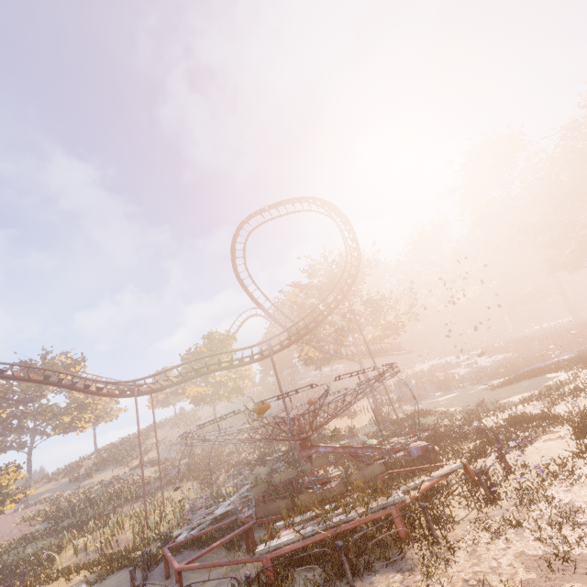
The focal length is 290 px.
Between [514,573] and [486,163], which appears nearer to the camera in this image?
[514,573]

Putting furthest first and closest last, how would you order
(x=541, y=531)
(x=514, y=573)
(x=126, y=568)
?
(x=126, y=568) > (x=541, y=531) > (x=514, y=573)

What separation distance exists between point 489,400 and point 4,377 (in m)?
34.1

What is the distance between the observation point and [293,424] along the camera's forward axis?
12461 millimetres

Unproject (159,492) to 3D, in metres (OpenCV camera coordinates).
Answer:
(-12.73, 18.90, 27.81)

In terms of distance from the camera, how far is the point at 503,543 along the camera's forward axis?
542 centimetres

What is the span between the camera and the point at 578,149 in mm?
48125

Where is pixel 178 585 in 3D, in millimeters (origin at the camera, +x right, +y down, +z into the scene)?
(-2589, 6571, 6602)

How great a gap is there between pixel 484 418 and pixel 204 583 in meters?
15.2

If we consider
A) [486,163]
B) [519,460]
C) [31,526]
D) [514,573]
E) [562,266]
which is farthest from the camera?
[486,163]

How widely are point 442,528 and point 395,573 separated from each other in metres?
1.56

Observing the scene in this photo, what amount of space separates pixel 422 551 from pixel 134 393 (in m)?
21.5

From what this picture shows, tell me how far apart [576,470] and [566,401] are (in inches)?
339

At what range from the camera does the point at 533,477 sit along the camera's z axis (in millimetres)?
7645

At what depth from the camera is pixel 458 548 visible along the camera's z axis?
571 centimetres

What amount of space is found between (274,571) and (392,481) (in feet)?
18.5

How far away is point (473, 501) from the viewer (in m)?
7.47

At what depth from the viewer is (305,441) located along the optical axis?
1273cm

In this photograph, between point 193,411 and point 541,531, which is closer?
point 541,531

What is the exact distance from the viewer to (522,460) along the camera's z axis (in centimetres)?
833

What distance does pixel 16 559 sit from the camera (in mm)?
21078

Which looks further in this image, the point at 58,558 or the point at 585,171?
the point at 585,171

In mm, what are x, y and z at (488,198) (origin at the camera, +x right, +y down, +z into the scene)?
(42251, -20579, 63625)
